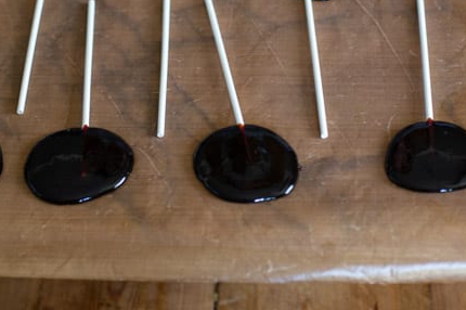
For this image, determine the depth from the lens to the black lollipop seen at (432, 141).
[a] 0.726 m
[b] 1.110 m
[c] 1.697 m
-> a
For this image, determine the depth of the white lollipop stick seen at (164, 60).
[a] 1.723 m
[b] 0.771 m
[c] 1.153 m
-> b
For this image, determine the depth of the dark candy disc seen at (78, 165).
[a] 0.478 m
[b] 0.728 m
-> b
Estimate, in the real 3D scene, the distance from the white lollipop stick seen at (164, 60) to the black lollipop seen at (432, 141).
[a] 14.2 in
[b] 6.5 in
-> b
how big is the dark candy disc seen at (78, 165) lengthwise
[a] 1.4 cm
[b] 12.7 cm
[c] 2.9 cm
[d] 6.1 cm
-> d
